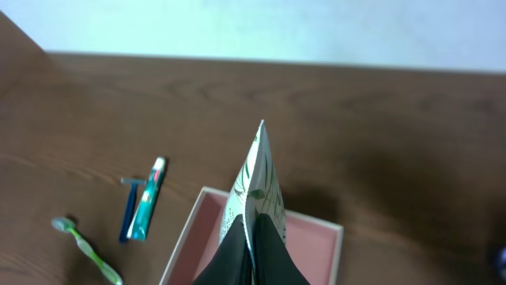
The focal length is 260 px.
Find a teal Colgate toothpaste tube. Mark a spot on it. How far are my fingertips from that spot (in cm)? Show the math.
Where the fingertips would meet: at (250, 235), depth ≈ 9.5 cm
Teal Colgate toothpaste tube: at (137, 229), depth ≈ 43.0 cm
Forward = object depth - fingertip depth = 43.0 - 9.5 = 33.5 cm
Right of the fingertips ≈ -19.0 cm
Down from the fingertips ≈ 11.4 cm
Distance = sqrt(forward^2 + right^2 + down^2) = sqrt(33.5^2 + (-19.0)^2 + 11.4^2) = 40.2 cm
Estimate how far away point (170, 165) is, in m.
0.495
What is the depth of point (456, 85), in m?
0.464
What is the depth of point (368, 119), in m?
0.464
